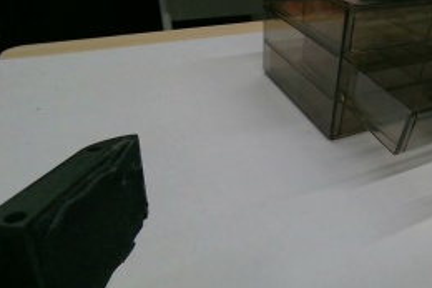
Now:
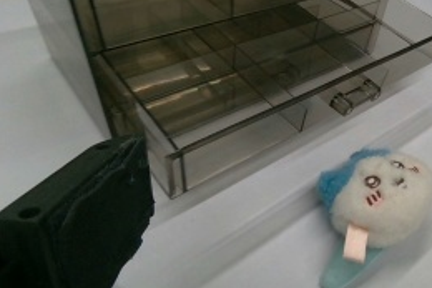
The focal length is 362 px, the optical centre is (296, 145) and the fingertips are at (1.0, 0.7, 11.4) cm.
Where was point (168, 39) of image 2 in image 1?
[383, 51]
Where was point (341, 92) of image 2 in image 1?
out of view
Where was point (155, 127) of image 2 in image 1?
[394, 99]
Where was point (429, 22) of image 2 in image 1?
out of view
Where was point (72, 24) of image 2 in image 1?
[334, 32]
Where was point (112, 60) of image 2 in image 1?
[351, 60]
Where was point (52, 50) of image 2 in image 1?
[267, 67]
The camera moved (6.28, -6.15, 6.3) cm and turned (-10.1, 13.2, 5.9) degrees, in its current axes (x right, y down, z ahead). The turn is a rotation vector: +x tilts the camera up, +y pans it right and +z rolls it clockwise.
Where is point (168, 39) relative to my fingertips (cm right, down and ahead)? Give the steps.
Match in image 1: (383, 51)
Lens distortion: small
With the camera's turn undone = (383, 51) rotated by (10.1, -13.2, -5.9) degrees = (287, -22)
Shift in x = 287 - 168 = 119 px
Pixels from centre = 287 - 296 = -9 px
Depth = (focal length · move right - pixels from centre · move ahead) / shift = (362 · 6.28 - (-9) · 6.3) / 119 = (2273.36 - (-56.7)) / 119 = 2330.06 / 119 = 19.6 cm
Right of the camera = (x - centre x) · depth / focal length = (168 - 296) · 19.6 / 362 = -6.9 cm
Down from the camera = (y - centre y) · depth / focal length = (39 - 145) · 19.6 / 362 = -5.7 cm
Offset = (right, down, depth) - fingertips = (-6.9, -5.7, 19.6) - (1.0, 0.7, 11.4) = (-7.9, -6.4, 8.2) cm
Between the fingers? no
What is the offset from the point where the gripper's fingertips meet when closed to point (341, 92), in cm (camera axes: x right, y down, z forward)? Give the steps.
Match in image 1: out of view, so can't triangulate
Depth ≈ 20.2 cm
Right of the camera = (x - centre x) · depth / focal length = (341 - 296) · 20.2 / 362 = 2.5 cm
Down from the camera = (y - centre y) · depth / focal length = (92 - 145) · 20.2 / 362 = -3.0 cm
Offset = (right, down, depth) - fingertips = (2.5, -3.0, 20.2) - (1.0, 0.7, 11.4) = (1.5, -3.7, 8.8) cm
Between the fingers? no
